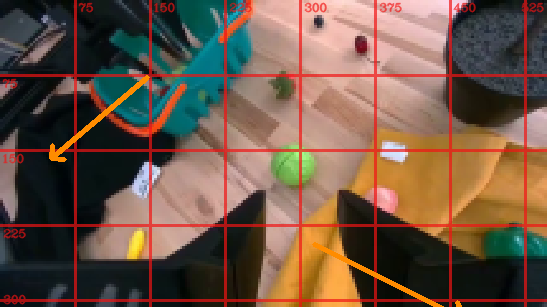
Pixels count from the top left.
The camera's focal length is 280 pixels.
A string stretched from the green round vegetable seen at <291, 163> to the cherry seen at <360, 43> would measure 19.7 cm.
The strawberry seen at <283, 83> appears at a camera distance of 37.1 cm.
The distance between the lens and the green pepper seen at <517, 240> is 23.5 cm.
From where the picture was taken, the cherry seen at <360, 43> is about 37.4 cm away.
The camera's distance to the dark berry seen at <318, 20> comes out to 41.9 cm.
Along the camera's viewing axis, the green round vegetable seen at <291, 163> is 31.7 cm out.
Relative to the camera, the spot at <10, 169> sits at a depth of 50.7 cm.
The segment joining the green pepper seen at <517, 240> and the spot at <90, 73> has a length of 44.8 cm.
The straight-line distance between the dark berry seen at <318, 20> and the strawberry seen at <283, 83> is 12.9 cm.
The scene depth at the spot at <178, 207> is 38.3 cm.
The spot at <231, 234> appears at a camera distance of 6.9 cm.
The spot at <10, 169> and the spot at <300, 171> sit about 55.3 cm from each other.
